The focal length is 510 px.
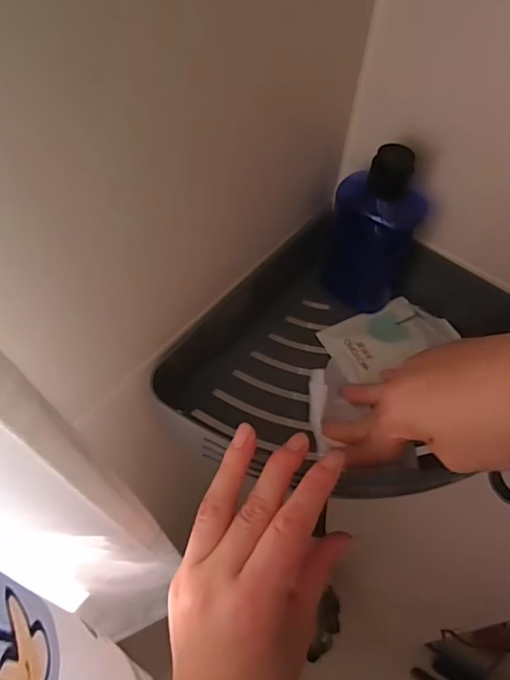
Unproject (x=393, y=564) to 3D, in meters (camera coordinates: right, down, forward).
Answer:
(0.361, 0.587, 1.332)

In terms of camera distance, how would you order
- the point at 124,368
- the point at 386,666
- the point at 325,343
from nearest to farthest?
the point at 124,368 → the point at 325,343 → the point at 386,666

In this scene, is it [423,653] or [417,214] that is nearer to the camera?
[417,214]

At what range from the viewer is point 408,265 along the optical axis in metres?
0.410

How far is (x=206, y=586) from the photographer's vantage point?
0.247 metres

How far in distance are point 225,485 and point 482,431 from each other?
5.18 inches

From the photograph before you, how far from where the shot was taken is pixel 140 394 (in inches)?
12.14

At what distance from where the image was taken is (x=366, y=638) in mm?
1309

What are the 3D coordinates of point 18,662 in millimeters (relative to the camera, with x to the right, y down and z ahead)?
(-56, 76, 121)

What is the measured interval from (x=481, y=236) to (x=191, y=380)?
18.70 inches

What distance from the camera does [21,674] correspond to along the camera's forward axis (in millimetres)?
123

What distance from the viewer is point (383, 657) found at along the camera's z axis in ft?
4.219

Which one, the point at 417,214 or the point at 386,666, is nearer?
the point at 417,214

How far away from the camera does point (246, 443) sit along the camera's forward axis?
279mm

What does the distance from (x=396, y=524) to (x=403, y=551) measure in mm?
68

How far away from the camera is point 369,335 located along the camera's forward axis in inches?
15.53

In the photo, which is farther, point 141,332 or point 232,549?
point 141,332

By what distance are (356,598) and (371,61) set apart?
133.9cm

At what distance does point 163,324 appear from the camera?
0.321m

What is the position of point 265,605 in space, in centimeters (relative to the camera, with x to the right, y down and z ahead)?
(0.5, 12.4, 23.9)

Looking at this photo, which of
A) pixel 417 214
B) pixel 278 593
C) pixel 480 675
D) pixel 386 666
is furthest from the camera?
pixel 386 666

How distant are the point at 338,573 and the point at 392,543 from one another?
0.163m
